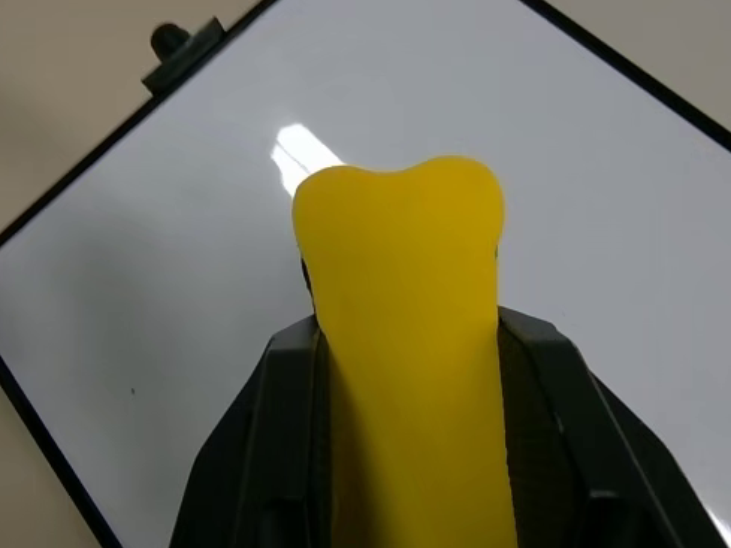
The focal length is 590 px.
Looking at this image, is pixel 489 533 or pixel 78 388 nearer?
pixel 489 533

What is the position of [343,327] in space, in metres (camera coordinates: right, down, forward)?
(-0.003, 0.008, 0.090)

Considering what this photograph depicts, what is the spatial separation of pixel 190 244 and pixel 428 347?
4.20 inches

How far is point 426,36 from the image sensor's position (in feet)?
0.598

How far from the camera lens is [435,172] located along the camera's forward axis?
9.8 cm

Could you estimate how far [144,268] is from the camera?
17.3cm

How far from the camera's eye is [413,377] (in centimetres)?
8.8

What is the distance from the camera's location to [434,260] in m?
0.093

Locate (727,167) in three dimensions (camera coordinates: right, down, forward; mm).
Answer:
(98, -29, 161)

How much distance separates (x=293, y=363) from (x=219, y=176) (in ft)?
0.373

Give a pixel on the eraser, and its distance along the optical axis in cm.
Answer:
[404,417], 8.7 cm

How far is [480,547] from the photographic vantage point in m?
0.084

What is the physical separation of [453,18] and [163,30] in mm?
95

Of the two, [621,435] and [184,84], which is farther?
[184,84]

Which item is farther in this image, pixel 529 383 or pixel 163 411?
pixel 163 411

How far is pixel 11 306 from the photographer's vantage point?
0.575 feet

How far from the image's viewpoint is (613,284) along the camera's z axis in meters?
0.156

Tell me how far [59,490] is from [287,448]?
12.8cm
